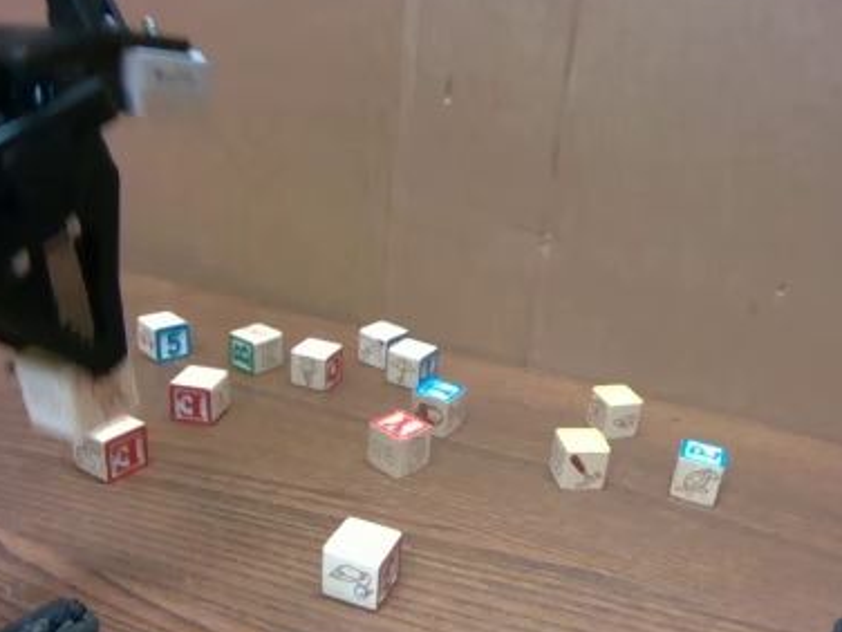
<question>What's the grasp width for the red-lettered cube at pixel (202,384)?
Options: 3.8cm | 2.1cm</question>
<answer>3.8cm</answer>
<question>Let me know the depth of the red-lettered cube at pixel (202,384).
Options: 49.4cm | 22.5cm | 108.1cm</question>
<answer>49.4cm</answer>
